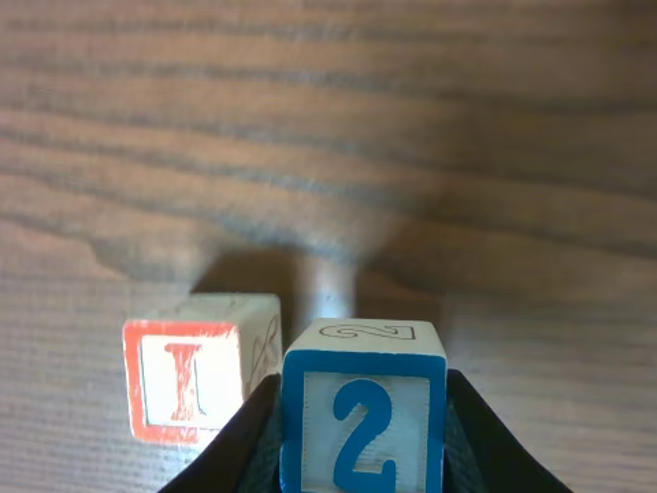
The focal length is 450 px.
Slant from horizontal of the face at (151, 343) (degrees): 3 deg
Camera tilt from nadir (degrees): 14 deg
